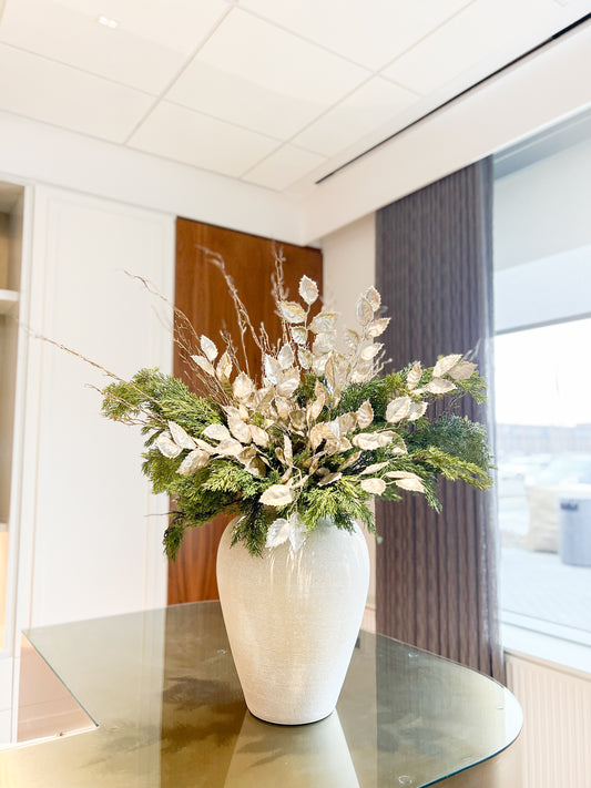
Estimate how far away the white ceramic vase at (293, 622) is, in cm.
100.2
